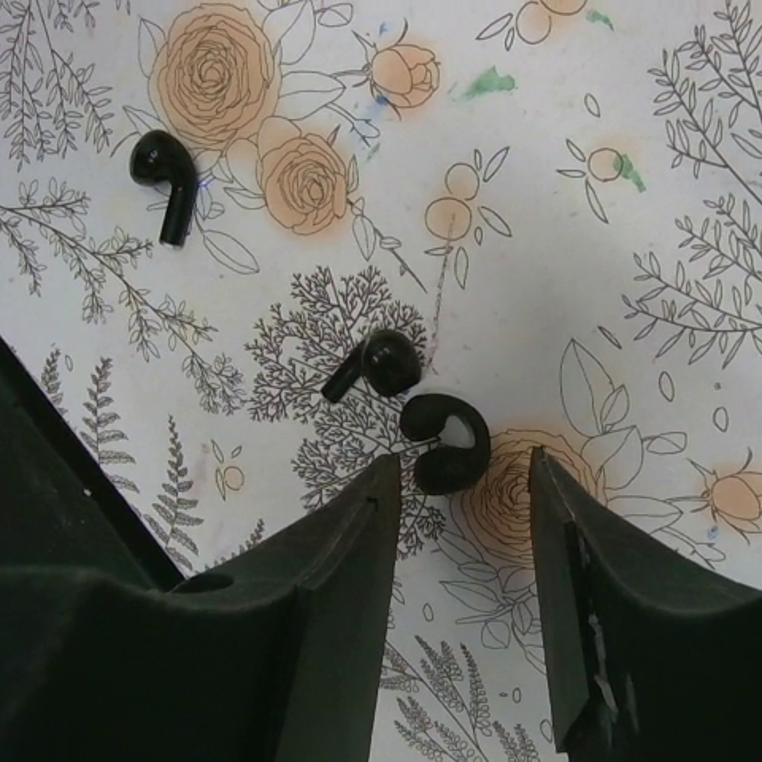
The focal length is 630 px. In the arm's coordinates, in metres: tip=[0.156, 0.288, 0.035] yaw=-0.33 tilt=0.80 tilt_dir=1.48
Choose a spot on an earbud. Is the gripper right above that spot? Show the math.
Earbud: pixel (161, 159)
Spot straight below the gripper: (480, 454)
Offset right in the picture ≈ -0.090 m
Offset up in the picture ≈ 0.079 m
Picture right, in the arm's axes = (cos(yaw), sin(yaw)) = (cos(-0.33), sin(-0.33)) = (0.946, -0.324)
Picture up, in the arm's axes = (-sin(yaw), cos(yaw)) = (0.324, 0.946)
Move = offset right * picture right + offset up * picture up = -0.090 * (0.946, -0.324) + 0.079 * (0.324, 0.946) = (-0.060, 0.104) m
New position = tip + move = (0.156, 0.288) + (-0.060, 0.104) = (0.096, 0.392) m
Length of the move = sqrt((-0.060)^2 + 0.104^2) = 0.120 m
Lined up (within 0.02 m)? 0.120 >= 0.02, so no
